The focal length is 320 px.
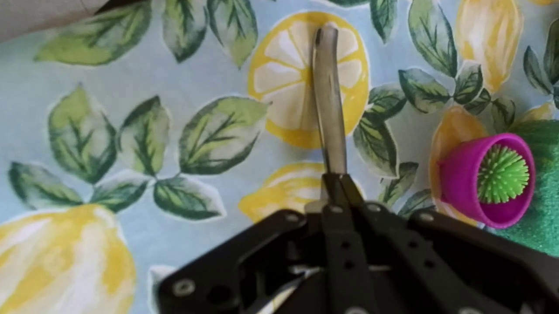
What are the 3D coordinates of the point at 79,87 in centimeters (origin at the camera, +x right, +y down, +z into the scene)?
(-8.7, -3.1, 13.9)

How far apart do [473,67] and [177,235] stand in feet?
0.737

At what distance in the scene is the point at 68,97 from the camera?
13.8 cm

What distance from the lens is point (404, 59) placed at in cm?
20.5

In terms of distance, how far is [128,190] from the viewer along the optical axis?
0.489 feet

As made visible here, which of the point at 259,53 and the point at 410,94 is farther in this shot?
the point at 410,94

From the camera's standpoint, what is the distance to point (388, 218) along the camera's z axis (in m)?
0.122

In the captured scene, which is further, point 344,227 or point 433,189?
point 433,189

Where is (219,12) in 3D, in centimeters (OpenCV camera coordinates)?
(-3.0, -7.2, 15.9)

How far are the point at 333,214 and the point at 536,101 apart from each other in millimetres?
236

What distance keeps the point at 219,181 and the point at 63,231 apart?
2.80 inches

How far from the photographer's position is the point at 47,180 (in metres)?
0.137

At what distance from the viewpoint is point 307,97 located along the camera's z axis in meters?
0.181

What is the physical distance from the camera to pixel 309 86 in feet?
0.594

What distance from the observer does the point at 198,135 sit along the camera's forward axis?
0.524ft

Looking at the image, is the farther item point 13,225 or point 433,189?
point 433,189

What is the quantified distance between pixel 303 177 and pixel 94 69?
0.115 m
